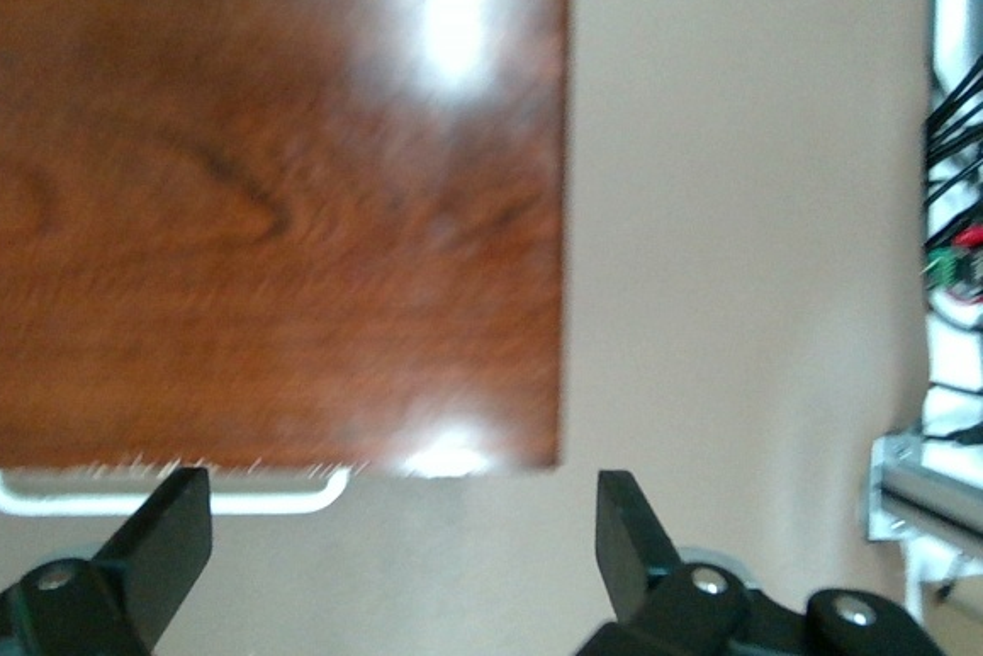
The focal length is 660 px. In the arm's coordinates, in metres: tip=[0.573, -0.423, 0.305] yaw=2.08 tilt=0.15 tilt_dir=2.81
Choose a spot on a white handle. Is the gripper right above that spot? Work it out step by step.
White handle: at (68, 503)
Spot straight below the gripper: (392, 412)
Gap right in the picture ≈ -0.152 m
Gap up in the picture ≈ -0.051 m
Picture right, in the arm's axes = (cos(yaw), sin(yaw)) = (cos(2.08), sin(2.08)) = (-0.487, 0.873)
Picture up, in the arm's axes = (-sin(yaw), cos(yaw)) = (-0.873, -0.487)
Move = gap right · picture right + gap up · picture up = -0.152 · (-0.487, 0.873) + (-0.051) · (-0.873, -0.487) = (0.119, -0.108) m
Target = tip + move = (0.573, -0.423) + (0.119, -0.108) = (0.692, -0.531) m
Length of the move = √(0.119² + (-0.108)²) = 0.161 m
Lined up (within 0.02 m)? 0.161 ≥ 0.02, so no
